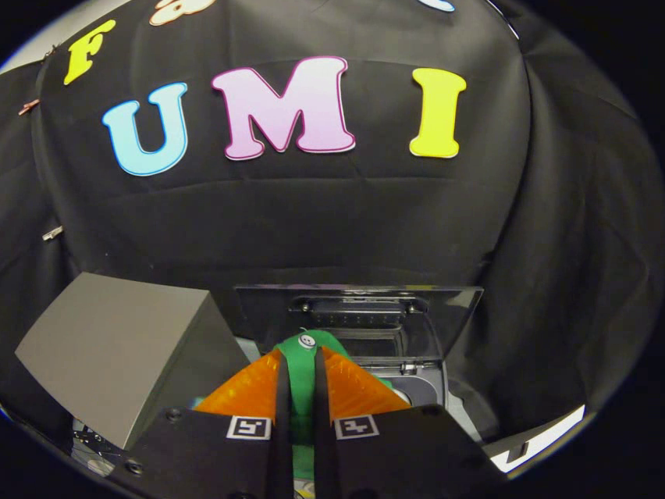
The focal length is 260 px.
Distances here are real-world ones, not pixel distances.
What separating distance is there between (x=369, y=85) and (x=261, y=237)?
2.127ft

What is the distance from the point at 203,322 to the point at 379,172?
64.4 centimetres

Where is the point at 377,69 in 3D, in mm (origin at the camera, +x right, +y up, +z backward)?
(144, 568, -530)

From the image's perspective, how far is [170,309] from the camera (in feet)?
1.051

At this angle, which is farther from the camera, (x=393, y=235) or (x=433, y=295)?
(x=393, y=235)

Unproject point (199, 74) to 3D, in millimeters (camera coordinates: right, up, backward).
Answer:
(-362, 582, -489)

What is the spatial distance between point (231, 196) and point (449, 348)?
0.751 metres

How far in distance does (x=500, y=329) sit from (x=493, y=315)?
82 millimetres

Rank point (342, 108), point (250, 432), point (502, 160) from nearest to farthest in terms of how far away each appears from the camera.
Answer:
1. point (250, 432)
2. point (342, 108)
3. point (502, 160)

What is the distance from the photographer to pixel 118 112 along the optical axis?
488 millimetres

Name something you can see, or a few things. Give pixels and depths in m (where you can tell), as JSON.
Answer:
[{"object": "grey box", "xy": [111, 346], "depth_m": 0.240}, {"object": "white button", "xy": [307, 340]}, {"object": "washing machine", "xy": [415, 386], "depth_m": 0.438}, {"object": "booth wall", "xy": [282, 221], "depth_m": 0.808}]

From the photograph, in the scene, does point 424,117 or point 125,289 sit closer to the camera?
point 125,289

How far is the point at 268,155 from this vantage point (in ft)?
2.217

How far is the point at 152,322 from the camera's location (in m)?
0.295

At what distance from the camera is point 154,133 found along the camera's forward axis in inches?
22.64

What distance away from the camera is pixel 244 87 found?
0.540 metres

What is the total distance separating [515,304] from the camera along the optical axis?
80.2 cm

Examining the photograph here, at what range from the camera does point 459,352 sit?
113.7 cm
